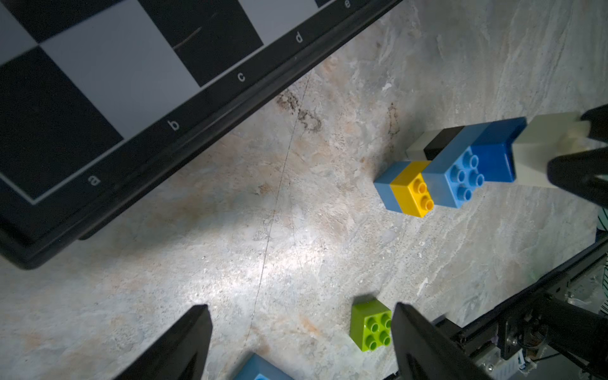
Tap the blue brick at 490,147 on its left side, camera view. Does the blue brick at 490,147 end up closer or farther, relative to the lime-green square brick at 370,314? Answer: Farther
Scanning this photo from top to bottom, which do you reach first, the blue brick at 490,147 or the lime-green square brick at 370,314? Answer: The blue brick
If a visual-servo error is the blue brick at 490,147's pixel position minus the lime-green square brick at 370,314's, does the x part of that error point left or right? Answer: Right
